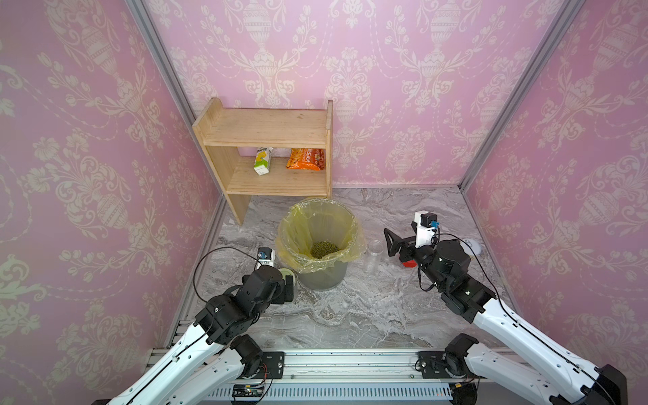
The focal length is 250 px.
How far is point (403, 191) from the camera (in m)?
1.22
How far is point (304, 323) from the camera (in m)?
0.83
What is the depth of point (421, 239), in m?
0.64
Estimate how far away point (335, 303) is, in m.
0.87
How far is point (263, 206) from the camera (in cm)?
115.7
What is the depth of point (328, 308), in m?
0.86
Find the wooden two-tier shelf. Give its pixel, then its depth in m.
(235, 175), 0.979 m
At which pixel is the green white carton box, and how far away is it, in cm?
(262, 165), 94.2 cm
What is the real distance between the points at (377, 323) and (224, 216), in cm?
78.2
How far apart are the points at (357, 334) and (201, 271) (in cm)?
63.7
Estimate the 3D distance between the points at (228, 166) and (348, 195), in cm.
54.4
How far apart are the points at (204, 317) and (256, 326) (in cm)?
39.4
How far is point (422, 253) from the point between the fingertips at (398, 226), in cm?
12.3
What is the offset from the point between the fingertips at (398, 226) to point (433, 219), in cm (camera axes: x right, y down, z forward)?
4.7, -2.5, -13.2
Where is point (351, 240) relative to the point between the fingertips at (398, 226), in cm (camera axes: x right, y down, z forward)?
-14.0, 4.0, -1.5
